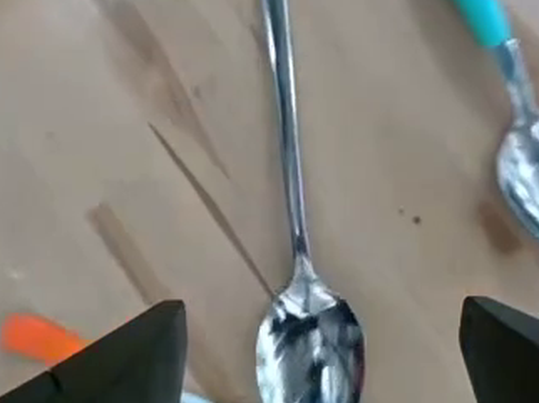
The straight-line distance between the gripper tips and the steel spoon near (312,355) is 3.4 in.
